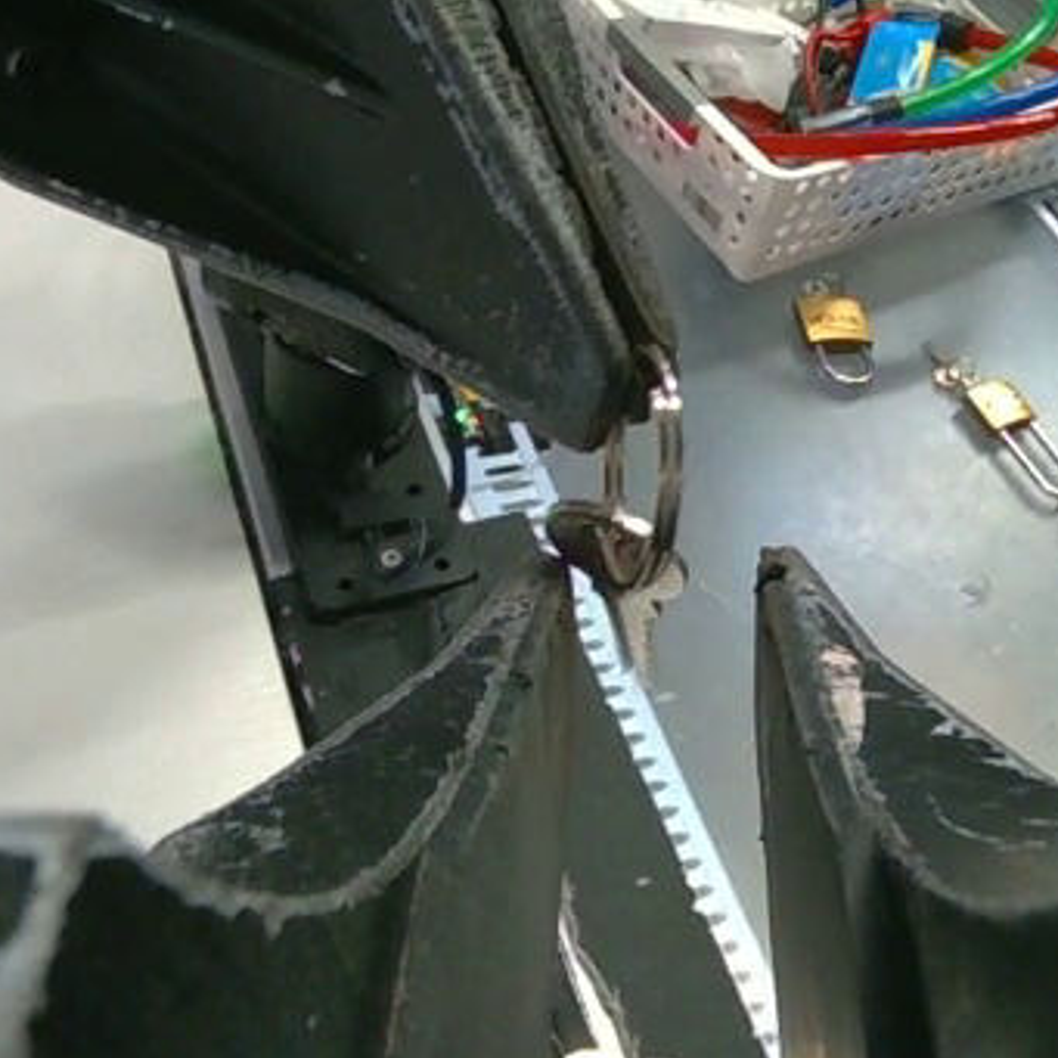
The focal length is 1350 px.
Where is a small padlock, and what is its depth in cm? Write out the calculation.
Pixel: (826, 308)
Opposite edges: (813, 281), (864, 384)
Size in the image = sqrt((864 - 813)^2 + (384 - 281)^2) = 115 px
True size: about 6.4 cm
Distance from the camera = focal length * true size / size in the image = 1350 * 6.4 / 115 = 75.1 cm
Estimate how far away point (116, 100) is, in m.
0.140
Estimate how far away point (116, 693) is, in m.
0.491
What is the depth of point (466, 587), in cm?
55.4
